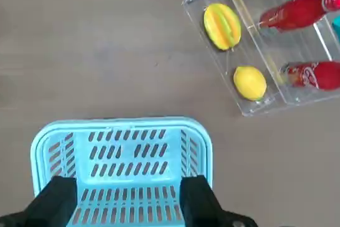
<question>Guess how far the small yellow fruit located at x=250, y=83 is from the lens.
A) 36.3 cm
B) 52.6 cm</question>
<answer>B) 52.6 cm</answer>
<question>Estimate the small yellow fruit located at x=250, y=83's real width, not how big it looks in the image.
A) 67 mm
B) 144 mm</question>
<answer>A) 67 mm</answer>
